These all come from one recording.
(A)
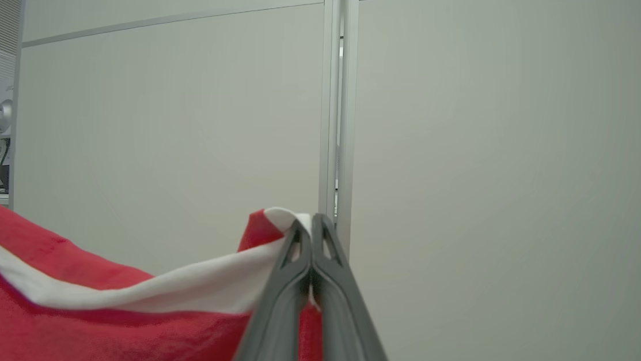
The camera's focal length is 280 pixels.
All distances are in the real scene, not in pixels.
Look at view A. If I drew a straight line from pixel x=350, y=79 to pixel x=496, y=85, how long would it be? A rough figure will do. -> 29 centimeters
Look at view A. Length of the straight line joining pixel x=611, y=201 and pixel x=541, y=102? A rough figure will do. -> 22 centimeters
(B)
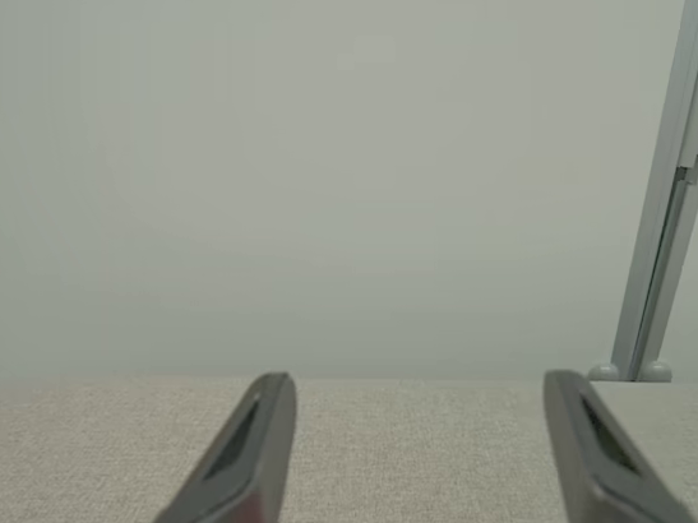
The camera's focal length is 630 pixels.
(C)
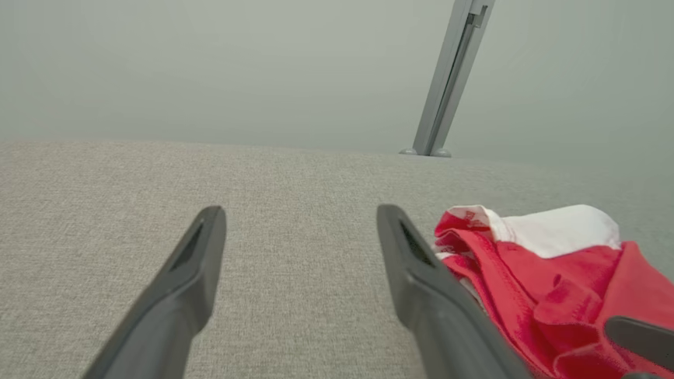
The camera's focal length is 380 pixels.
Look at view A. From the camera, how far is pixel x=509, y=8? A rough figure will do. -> 58 centimeters
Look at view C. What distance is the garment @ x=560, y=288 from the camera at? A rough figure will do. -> 17 centimeters
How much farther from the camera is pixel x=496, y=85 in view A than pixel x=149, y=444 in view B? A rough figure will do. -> 20 centimeters
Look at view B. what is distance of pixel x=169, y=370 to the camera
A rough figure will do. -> 79 centimeters
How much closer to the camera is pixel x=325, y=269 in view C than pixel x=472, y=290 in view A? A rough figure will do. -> 32 centimeters
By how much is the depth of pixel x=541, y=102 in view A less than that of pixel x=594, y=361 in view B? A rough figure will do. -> 20 centimeters
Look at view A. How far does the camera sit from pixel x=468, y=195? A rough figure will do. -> 59 centimeters
